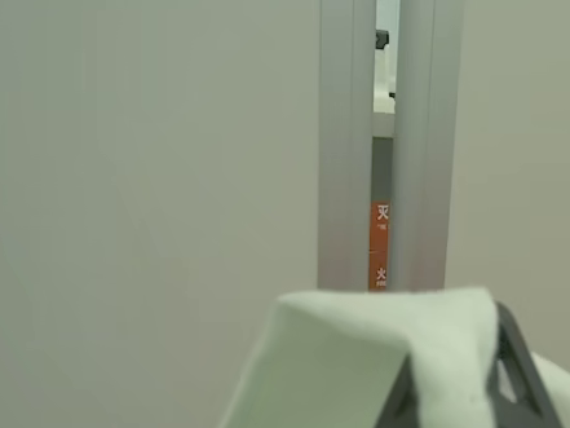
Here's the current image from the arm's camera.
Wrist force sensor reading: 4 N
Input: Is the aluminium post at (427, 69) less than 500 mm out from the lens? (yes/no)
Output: Yes
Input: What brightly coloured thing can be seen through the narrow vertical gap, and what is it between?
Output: An orange-red sign with white characters is visible between the two grey posts.
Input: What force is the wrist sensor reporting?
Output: 4 N
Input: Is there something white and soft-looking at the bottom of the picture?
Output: Yes, there is.
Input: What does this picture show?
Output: It shows pale panels with two grey vertical posts and a narrow gap between them, with a white, cloth-like item and dark gripper-like parts in the foreground.
